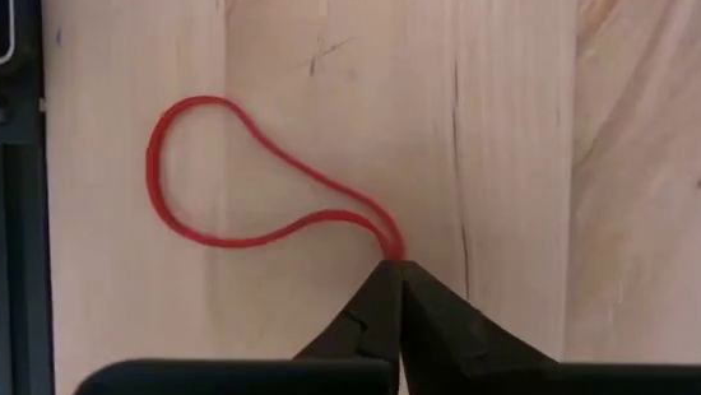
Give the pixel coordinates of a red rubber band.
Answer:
(236,184)

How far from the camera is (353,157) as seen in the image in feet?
0.351

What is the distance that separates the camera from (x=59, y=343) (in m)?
0.124

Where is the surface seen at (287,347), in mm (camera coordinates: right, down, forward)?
(-17, 41, 113)

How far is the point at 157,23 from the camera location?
0.113 metres

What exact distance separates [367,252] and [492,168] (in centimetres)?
3.8

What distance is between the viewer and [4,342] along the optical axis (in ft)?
0.407

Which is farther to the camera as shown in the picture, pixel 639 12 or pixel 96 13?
pixel 96 13

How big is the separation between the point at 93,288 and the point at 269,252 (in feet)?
0.179

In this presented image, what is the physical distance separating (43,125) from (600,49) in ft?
0.491

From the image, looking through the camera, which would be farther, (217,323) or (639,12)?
(217,323)

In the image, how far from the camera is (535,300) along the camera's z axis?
10.2 cm

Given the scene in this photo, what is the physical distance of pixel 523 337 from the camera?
0.339 ft

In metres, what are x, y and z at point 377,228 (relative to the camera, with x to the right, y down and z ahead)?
(0.007, 0.008, 0.107)

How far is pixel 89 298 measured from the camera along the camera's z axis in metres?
0.121

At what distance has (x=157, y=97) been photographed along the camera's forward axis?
0.114 metres

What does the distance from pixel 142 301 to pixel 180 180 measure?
0.037 metres
